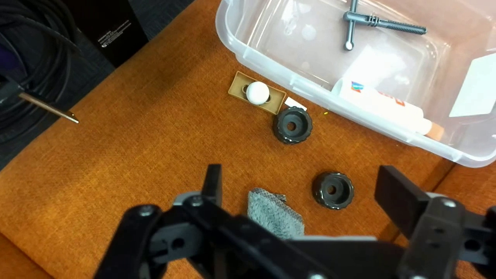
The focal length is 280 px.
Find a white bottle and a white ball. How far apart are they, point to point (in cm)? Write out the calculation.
White bottle: pixel (381, 104), depth: about 42.4 cm
White ball: pixel (257, 93), depth: about 43.3 cm
Difference across the image: about 18.5 cm
Depth difference = 43.3 - 42.4 = 0.9 cm
Distance = sqrt(difference across the image^2 + depth difference^2) = sqrt(18.5^2 + 0.9^2) = 18.5 cm
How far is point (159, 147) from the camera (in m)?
0.437
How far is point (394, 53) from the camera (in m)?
0.492
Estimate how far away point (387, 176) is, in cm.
14.8
